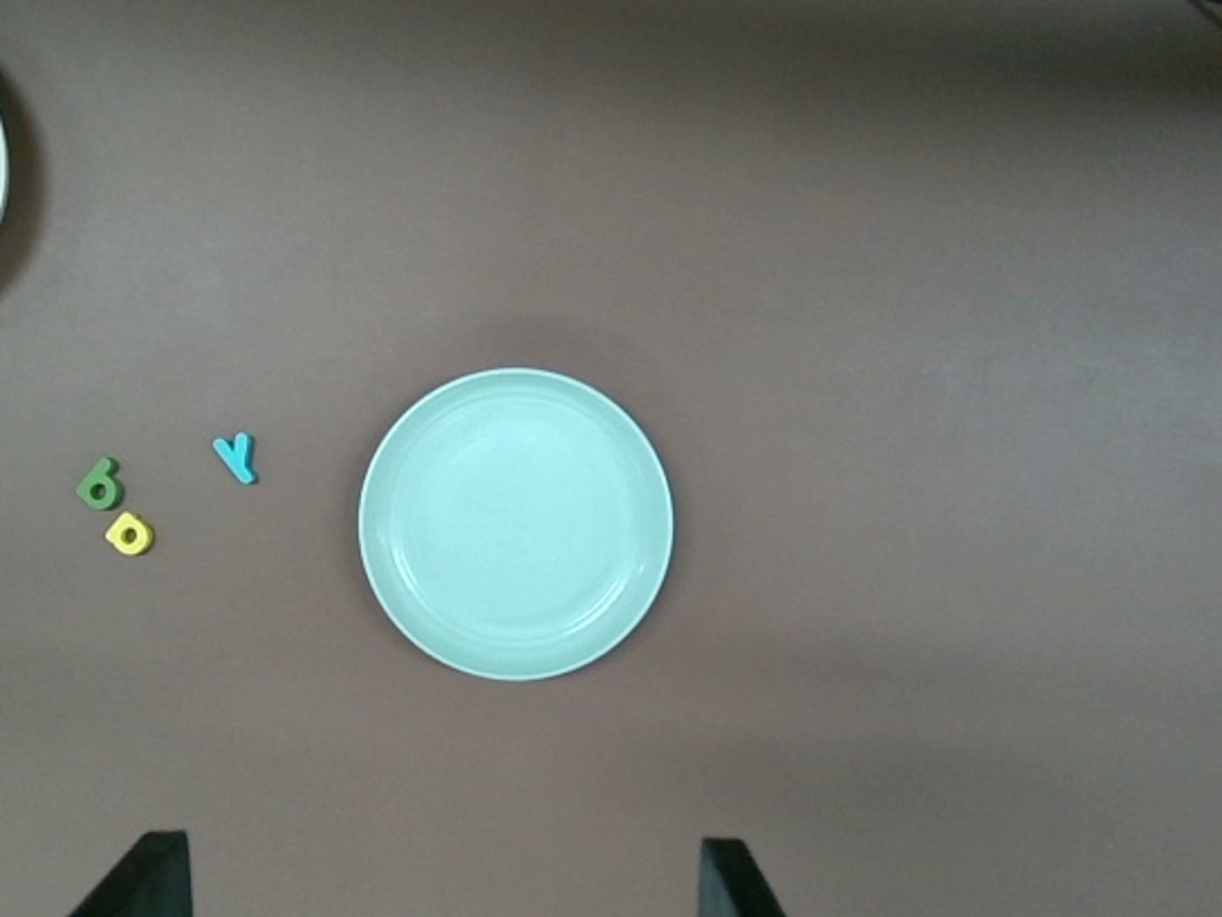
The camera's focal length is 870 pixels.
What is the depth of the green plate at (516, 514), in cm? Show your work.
True size ≈ 19.9 cm
Edges: (359, 524), (671, 524)
Size in the image = 671 - 359 = 312 px
Distance from the camera = focal length · true size / size in the image = 870 · 19.9 / 312 = 55.5 cm
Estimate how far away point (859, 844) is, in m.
0.596
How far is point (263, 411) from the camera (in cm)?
57.2
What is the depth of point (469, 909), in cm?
61.1
